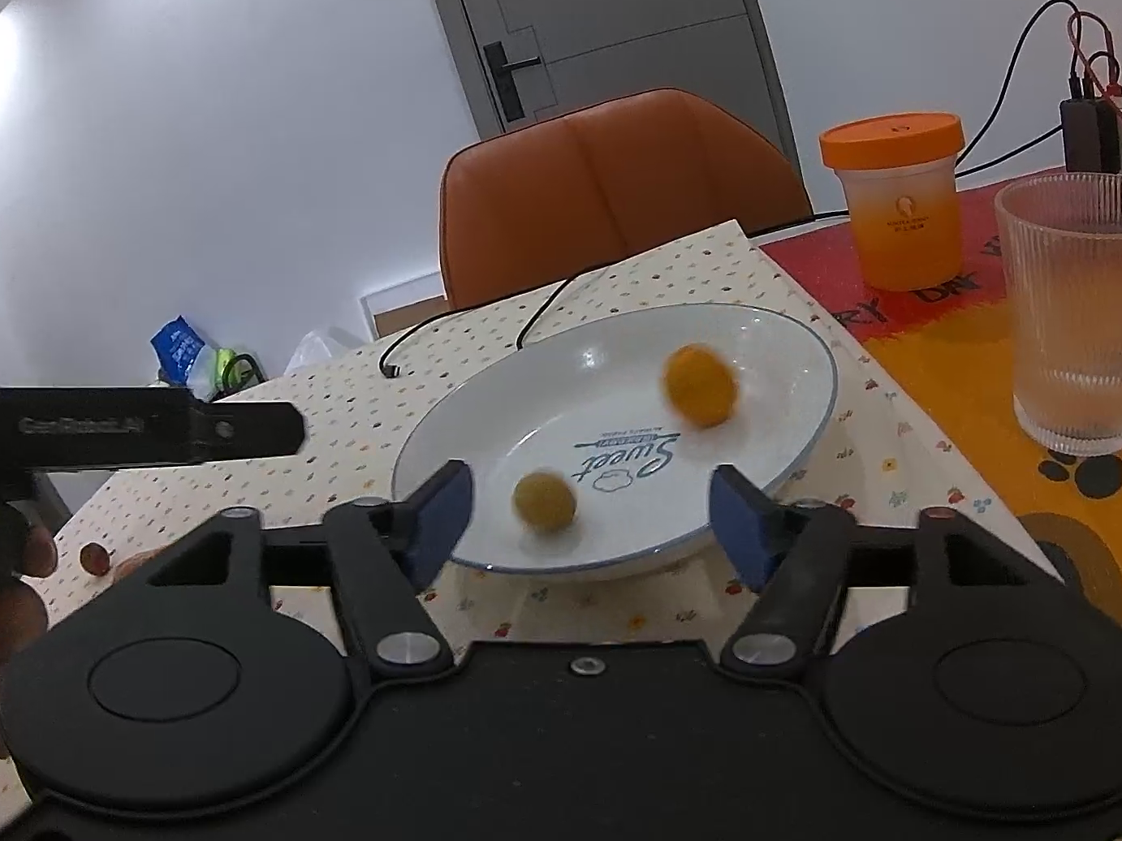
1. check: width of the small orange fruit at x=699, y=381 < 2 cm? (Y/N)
N
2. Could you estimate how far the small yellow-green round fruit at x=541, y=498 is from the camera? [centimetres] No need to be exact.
24 cm
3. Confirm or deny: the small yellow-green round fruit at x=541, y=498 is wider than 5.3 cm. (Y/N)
N
